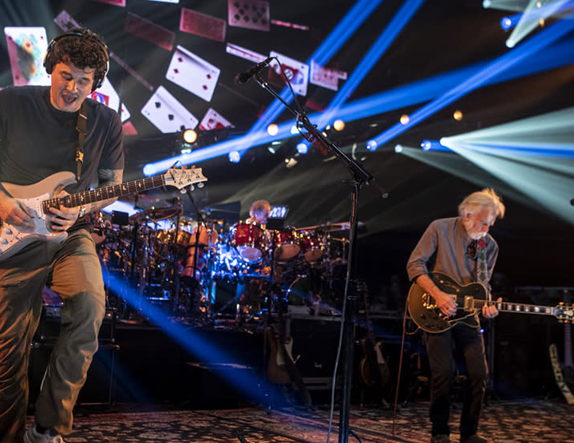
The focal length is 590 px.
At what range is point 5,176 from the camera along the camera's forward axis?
2827 millimetres

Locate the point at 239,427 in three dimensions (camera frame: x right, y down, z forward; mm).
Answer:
(-423, 1824, 5223)

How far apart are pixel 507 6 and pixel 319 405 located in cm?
798

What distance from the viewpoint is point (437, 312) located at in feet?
14.6

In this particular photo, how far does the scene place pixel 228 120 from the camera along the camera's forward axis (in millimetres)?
10929

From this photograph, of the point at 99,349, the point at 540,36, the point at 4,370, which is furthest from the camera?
the point at 540,36

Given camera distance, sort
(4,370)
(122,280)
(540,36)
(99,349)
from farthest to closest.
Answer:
(540,36), (122,280), (99,349), (4,370)

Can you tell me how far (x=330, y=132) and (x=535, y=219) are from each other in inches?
170

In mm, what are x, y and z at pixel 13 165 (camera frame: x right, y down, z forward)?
(-1268, -259, 2823)

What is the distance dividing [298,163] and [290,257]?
4039mm

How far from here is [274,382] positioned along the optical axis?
21.6 ft

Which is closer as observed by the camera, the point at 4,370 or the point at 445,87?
the point at 4,370

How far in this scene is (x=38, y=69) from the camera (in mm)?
8895

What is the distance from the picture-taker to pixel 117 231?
774 centimetres

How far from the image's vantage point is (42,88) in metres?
2.93

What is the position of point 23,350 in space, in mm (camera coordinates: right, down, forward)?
(-1217, 596, 2781)

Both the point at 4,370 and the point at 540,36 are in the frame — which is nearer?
the point at 4,370

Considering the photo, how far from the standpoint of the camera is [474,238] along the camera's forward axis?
461 cm

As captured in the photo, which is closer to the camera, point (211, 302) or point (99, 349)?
point (99, 349)

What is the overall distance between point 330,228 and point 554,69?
5.33 metres

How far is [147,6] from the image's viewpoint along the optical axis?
385 inches

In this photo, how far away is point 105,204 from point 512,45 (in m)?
9.68

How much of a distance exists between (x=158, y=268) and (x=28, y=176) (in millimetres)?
5878
